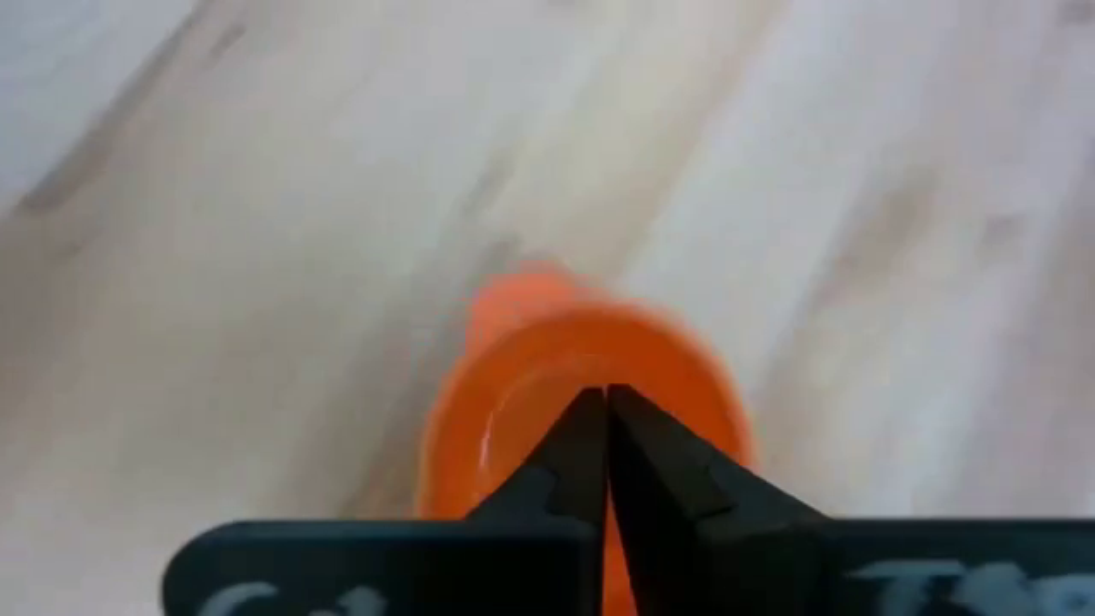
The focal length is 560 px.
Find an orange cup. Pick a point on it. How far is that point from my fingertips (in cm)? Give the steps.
Where the fingertips would meet: at (604, 410), depth ≈ 11.0 cm
Orange cup: at (560, 341), depth ≈ 13.1 cm
Ahead = object depth - fingertip depth = 13.1 - 11.0 = 2.1 cm
Right of the fingertips ≈ -0.8 cm
Down from the fingertips ≈ -1.3 cm
Straight-line distance = √(ahead² + right² + down²) = √(2.1² + (-0.8)² + (-1.3)²) = 2.6 cm
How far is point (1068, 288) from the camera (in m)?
0.143
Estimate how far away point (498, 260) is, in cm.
13.6
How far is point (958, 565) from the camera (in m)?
0.035
